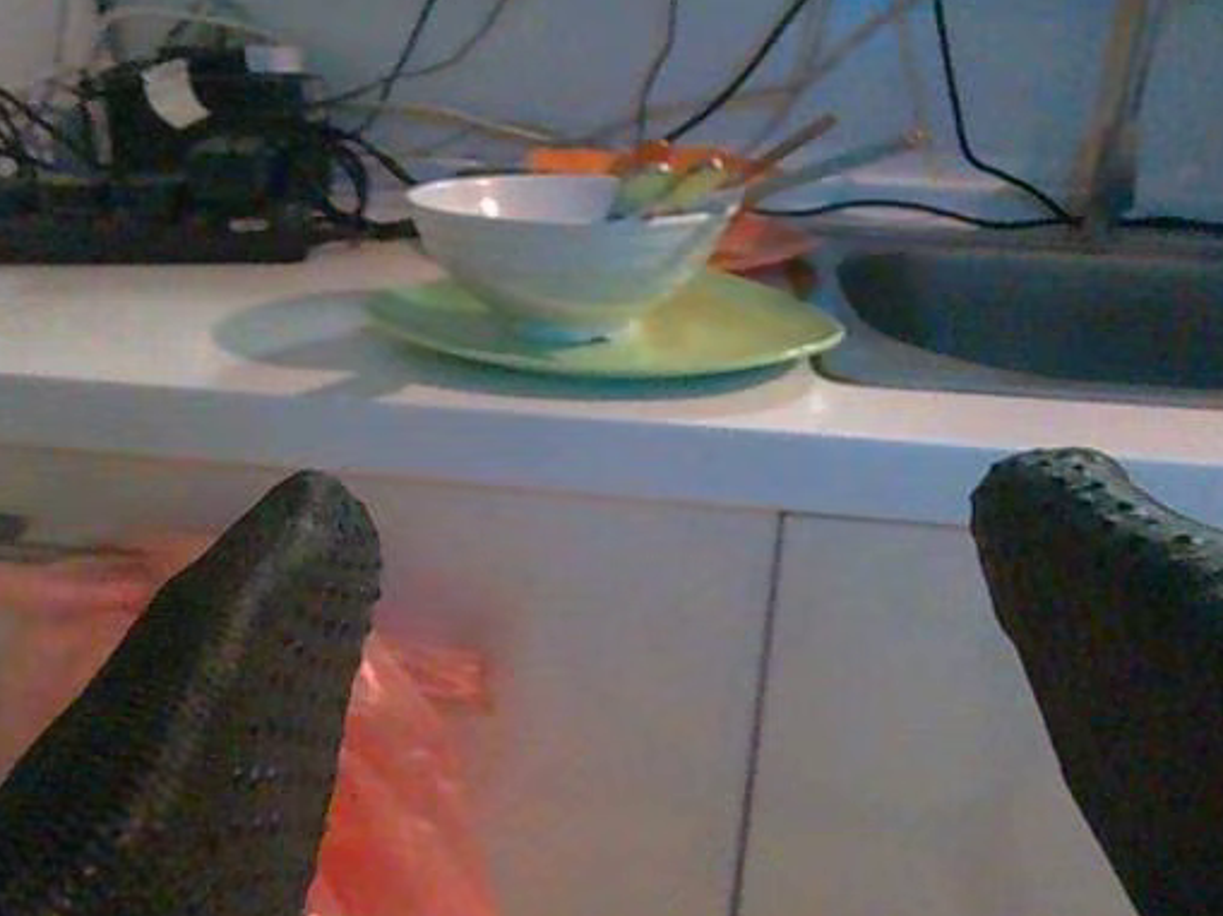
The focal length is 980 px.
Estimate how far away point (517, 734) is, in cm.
48.7
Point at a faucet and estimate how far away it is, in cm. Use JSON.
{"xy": [1116, 145], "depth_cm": 76.4}
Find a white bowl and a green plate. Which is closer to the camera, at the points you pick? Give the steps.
White bowl: pixel (529, 241), depth: about 42.1 cm
Green plate: pixel (726, 325), depth: about 50.2 cm
Depths: 42.1 < 50.2
Answer: white bowl
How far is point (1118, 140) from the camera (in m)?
0.763
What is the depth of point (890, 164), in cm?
84.7
